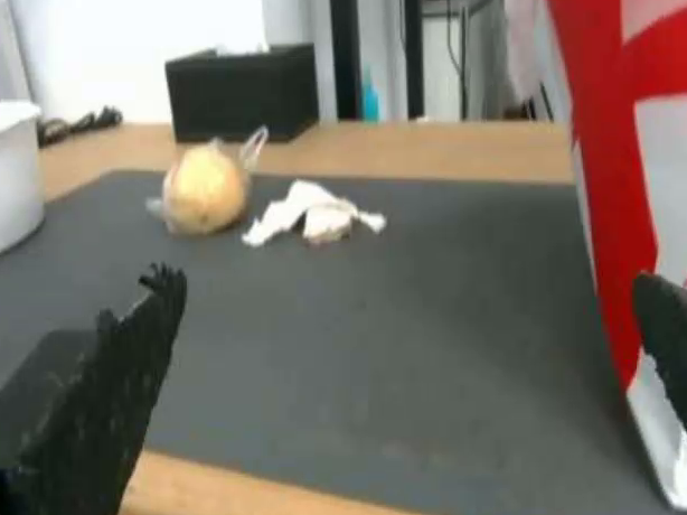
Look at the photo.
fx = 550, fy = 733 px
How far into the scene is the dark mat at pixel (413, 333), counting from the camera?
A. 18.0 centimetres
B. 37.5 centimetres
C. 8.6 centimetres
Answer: B
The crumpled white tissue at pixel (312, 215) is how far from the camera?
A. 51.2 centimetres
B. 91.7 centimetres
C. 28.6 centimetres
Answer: A
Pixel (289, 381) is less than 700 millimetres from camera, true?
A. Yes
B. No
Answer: A
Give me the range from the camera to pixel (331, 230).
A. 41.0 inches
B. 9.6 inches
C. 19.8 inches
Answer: C
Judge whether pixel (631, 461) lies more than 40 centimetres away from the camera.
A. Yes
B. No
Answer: B
